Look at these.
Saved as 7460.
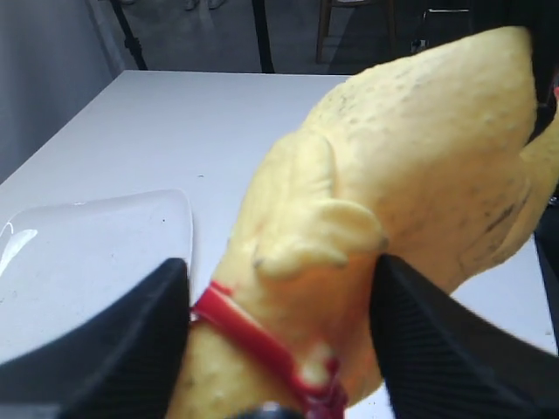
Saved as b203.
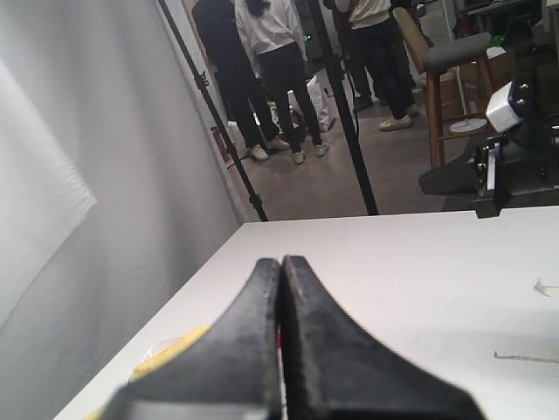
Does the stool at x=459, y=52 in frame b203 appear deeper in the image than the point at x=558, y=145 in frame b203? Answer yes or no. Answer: Yes.
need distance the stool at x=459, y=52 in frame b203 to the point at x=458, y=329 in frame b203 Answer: 2.002 m.
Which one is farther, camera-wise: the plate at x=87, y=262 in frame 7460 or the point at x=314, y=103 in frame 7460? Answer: The point at x=314, y=103 in frame 7460.
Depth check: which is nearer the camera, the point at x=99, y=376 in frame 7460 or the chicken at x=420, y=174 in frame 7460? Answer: The point at x=99, y=376 in frame 7460.
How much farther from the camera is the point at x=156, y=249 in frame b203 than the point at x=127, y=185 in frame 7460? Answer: 0.412 m.
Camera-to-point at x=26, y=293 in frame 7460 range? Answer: 0.455 m.
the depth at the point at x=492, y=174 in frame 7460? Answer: 0.127 m.
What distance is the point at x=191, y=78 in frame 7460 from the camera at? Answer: 0.810 m.
